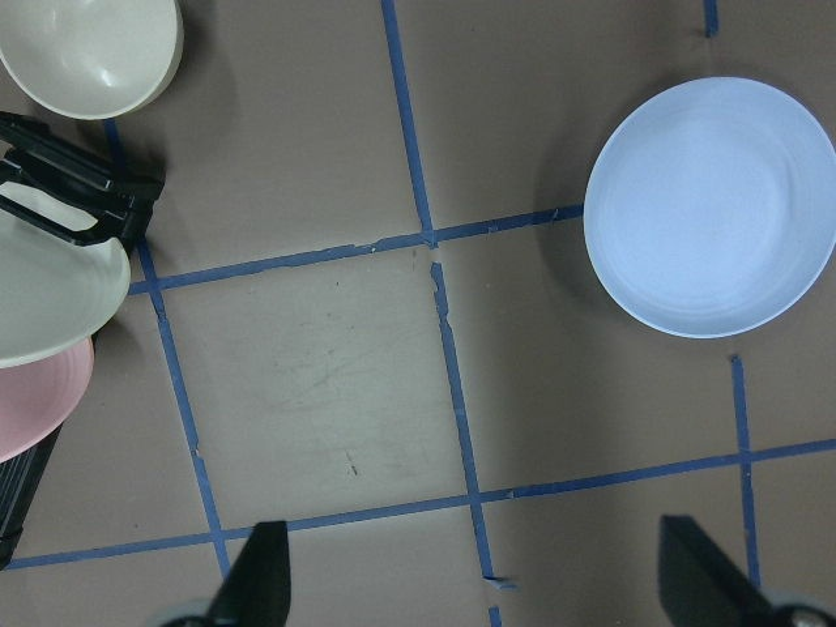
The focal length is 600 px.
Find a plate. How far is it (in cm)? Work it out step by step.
Position in the image: (709, 208)
Edges: (709, 79), (709, 337)
Size in pixels = 337 - 79 = 258 px
Real size ≈ 19.9 cm
Distance = focal length · real size / size in pixels = 600 · 19.9 / 258 = 46.3 cm
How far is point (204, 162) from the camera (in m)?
0.492
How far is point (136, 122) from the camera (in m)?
0.487
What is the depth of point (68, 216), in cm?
47.6
